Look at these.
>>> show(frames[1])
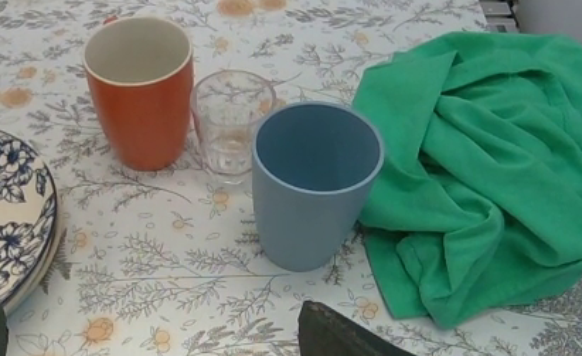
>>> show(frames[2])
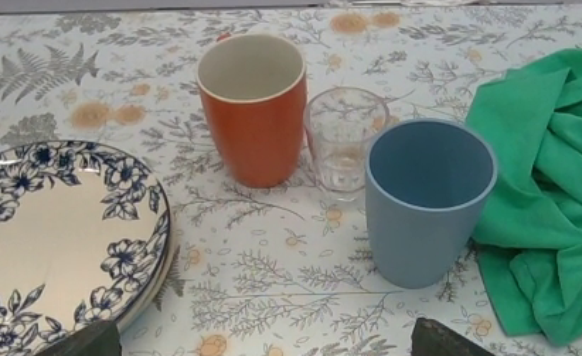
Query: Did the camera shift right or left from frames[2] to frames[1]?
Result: Right.
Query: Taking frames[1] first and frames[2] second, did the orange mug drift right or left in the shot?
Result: Right.
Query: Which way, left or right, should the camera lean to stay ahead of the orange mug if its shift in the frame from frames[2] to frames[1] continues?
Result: Left.
